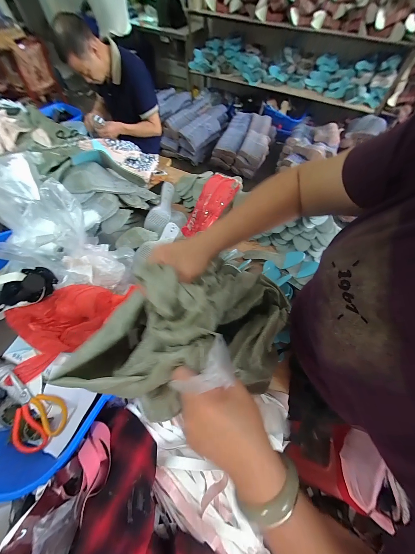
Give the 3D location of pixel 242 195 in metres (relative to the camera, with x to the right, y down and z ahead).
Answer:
(0.169, -0.394, 0.990)

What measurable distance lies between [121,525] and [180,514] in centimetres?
12.5

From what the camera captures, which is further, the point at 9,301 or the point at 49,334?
the point at 49,334

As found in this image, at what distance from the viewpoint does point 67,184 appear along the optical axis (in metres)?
0.686

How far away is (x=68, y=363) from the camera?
0.299 m

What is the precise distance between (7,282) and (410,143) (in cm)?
69.6

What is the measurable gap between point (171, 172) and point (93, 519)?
1251mm

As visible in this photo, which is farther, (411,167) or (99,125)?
(99,125)

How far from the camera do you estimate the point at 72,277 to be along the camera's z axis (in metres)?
0.526

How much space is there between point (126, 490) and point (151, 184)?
1.136 metres

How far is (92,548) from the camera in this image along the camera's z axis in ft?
1.028

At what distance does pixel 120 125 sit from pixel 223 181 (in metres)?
0.843

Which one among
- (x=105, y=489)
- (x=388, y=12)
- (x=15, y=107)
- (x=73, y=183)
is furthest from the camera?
(x=388, y=12)

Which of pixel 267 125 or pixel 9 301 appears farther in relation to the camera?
pixel 267 125

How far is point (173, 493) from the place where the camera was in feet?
1.373

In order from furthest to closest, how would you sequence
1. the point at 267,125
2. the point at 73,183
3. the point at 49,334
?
the point at 267,125
the point at 73,183
the point at 49,334

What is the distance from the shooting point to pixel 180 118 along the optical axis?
7.188 ft

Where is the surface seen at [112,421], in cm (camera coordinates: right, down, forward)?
(-20.5, 31.3, 44.3)

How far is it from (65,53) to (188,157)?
4.534 ft

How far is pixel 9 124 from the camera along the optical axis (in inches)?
48.38

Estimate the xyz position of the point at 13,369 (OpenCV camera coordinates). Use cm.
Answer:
(-48.3, 23.0, 51.0)

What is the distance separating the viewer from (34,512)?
357 mm

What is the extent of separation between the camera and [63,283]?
0.513 metres
